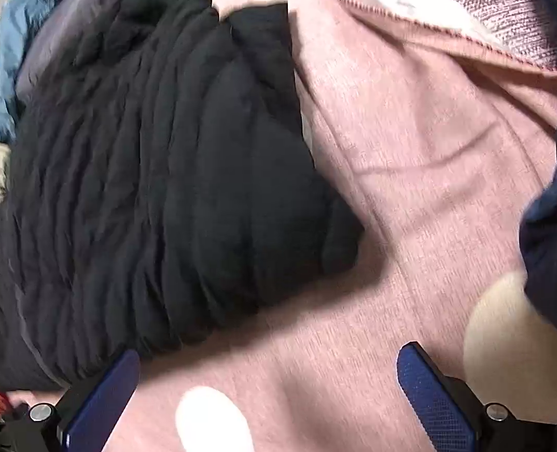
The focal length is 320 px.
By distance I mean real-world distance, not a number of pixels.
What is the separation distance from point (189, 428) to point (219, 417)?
0.035m

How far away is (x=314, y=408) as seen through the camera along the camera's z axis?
0.492 feet

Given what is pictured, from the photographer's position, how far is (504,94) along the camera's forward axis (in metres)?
0.121

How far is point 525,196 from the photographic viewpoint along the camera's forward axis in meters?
0.109

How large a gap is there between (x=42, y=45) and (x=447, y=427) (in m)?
1.354

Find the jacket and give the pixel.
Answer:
[163,203]

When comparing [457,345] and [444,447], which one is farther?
[457,345]

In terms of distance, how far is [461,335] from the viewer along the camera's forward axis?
11.4cm

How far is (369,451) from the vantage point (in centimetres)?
13.3

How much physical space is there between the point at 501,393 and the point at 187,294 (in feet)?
0.511

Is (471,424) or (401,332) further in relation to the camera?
(401,332)

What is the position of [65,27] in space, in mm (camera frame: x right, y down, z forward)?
(-637, -640, 677)

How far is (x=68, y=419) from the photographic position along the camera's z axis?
0.056m

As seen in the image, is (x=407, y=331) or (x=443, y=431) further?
(x=407, y=331)

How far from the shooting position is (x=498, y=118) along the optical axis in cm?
11.8

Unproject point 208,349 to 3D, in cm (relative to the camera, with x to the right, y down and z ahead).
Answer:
(-4.4, 7.8, 18.9)

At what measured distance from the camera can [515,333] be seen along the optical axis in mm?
102
